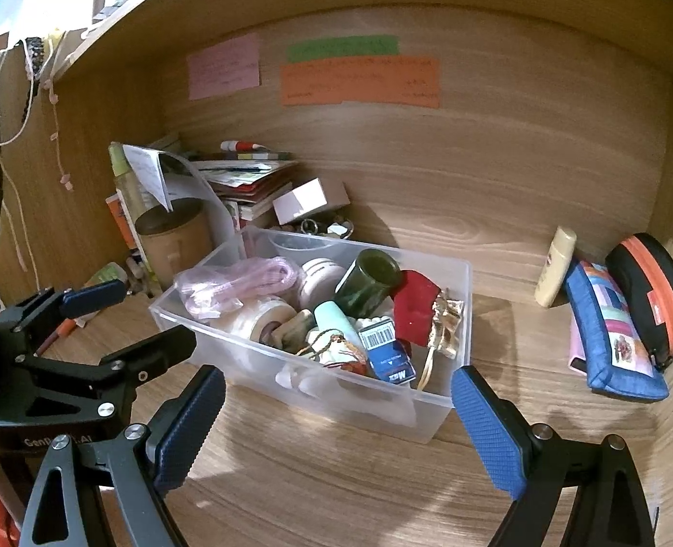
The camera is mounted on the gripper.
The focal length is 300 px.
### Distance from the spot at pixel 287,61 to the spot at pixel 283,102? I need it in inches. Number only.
2.4

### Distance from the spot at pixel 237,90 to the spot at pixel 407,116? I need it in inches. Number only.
9.8

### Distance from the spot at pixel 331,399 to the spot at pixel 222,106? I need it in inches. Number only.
17.0

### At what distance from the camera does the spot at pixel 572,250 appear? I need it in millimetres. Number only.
255

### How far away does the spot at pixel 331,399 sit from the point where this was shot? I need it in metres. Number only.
0.198

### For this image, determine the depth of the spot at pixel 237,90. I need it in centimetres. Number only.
36.4

